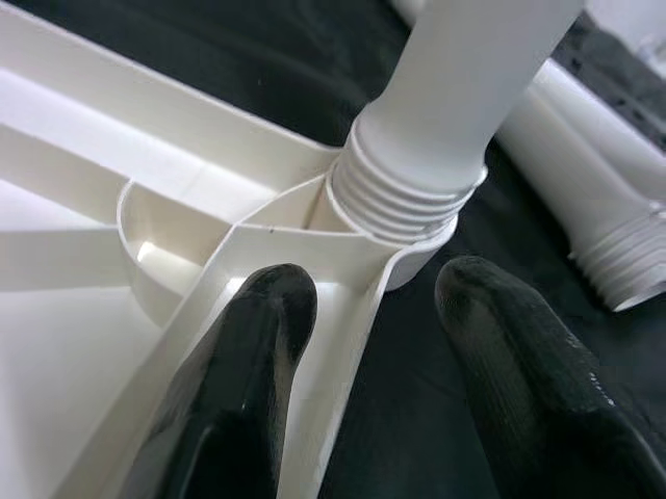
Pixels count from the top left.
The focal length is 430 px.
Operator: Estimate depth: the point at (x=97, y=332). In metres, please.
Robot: 0.146 m
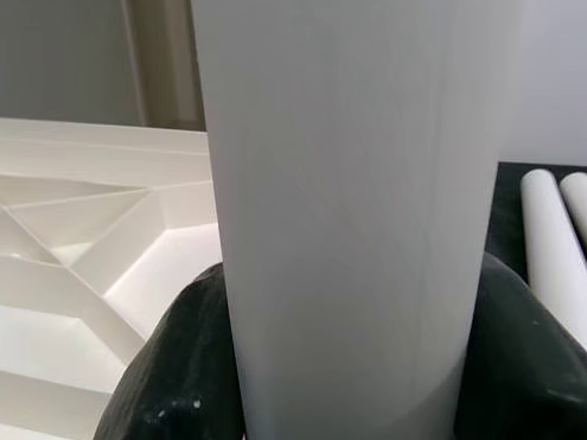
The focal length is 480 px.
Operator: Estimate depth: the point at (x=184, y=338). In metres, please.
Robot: 0.062 m
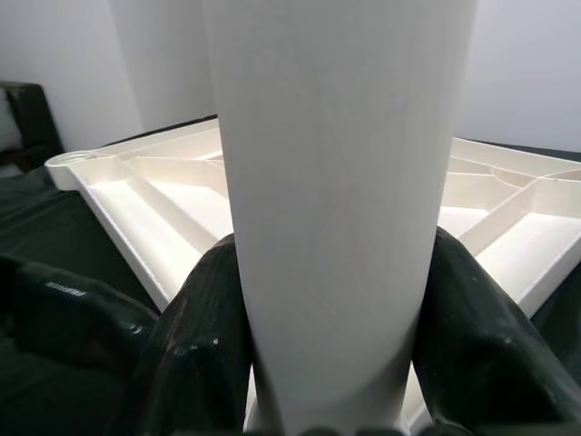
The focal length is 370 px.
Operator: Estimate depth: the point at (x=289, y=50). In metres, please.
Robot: 0.049 m
